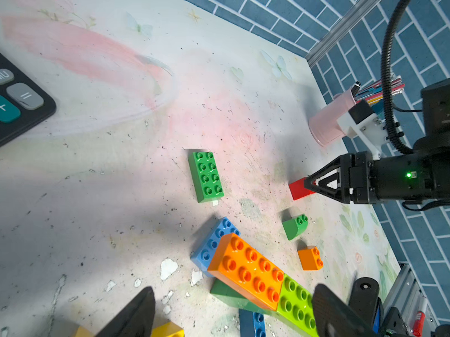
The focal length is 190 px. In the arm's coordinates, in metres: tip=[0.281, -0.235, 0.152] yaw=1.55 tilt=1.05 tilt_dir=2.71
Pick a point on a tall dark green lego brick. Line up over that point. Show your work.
Tall dark green lego brick: pixel (224, 293)
Spot straight below the gripper: (159, 284)
Offset right in the picture ≈ 0.062 m
Offset up in the picture ≈ -0.009 m
Picture right, in the arm's axes = (cos(yaw), sin(yaw)) = (cos(1.55), sin(1.55)) = (0.021, 1.000)
Picture up, in the arm's axes = (-sin(yaw), cos(yaw)) = (-1.000, 0.021)
Move = offset right × picture right + offset up × picture up = 0.062 × (0.021, 1.000) + (-0.009) × (-1.000, 0.021) = (0.010, 0.062) m
Goal = tip + move = (0.281, -0.235) + (0.010, 0.062) = (0.291, -0.173) m
Distance to move = √(0.010² + 0.062²) = 0.063 m
Lined up already (within 0.02 m)? 0.063 ≥ 0.02, so no
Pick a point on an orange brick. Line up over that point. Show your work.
Orange brick: pixel (308, 255)
Spot straight below the gripper: (159, 284)
Offset right in the picture ≈ 0.229 m
Offset up in the picture ≈ 0.036 m
Picture right, in the arm's axes = (cos(yaw), sin(yaw)) = (cos(1.55), sin(1.55)) = (0.021, 1.000)
Picture up, in the arm's axes = (-sin(yaw), cos(yaw)) = (-1.000, 0.021)
Move = offset right × picture right + offset up × picture up = 0.229 × (0.021, 1.000) + 0.036 × (-1.000, 0.021) = (-0.031, 0.230) m
Goal = tip + move = (0.281, -0.235) + (-0.031, 0.230) = (0.250, -0.005) m
Distance to move = √((-0.031)² + 0.230²) = 0.232 m
Lined up already (within 0.02 m)? 0.232 ≥ 0.02, so no
